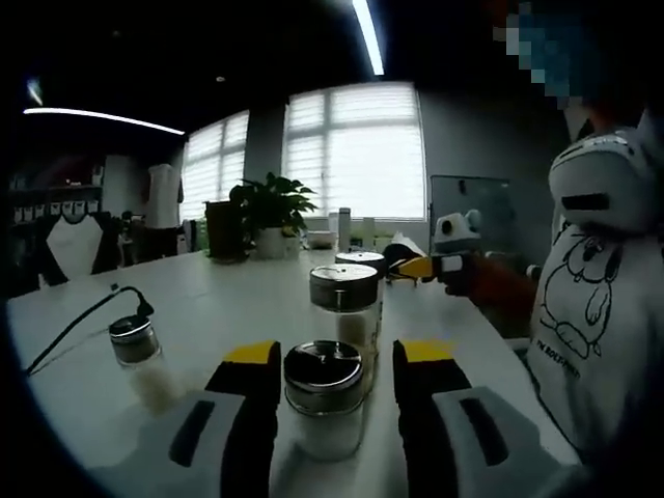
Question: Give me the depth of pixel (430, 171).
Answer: ~215.4 centimetres.

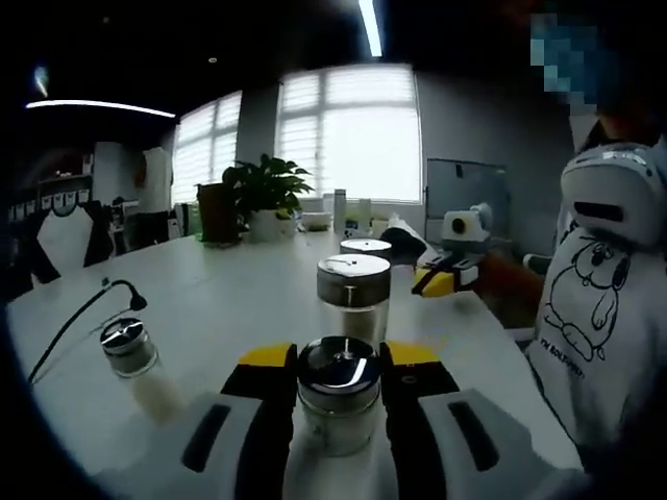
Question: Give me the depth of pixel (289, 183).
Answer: ~86.0 centimetres.

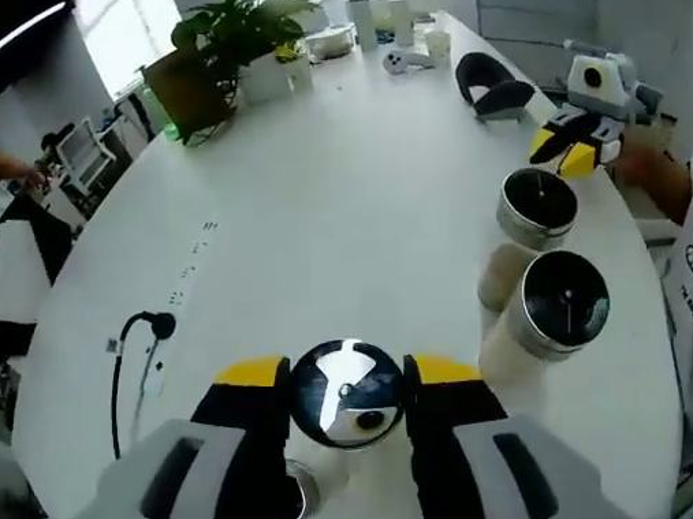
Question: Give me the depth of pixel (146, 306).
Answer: ~34.1 centimetres.

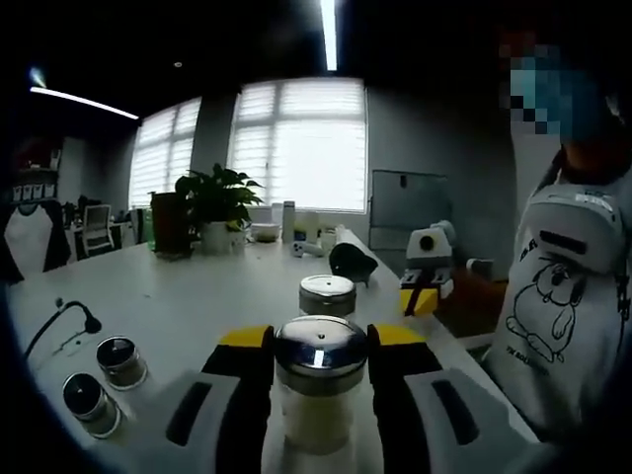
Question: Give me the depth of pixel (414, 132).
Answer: ~211.6 centimetres.

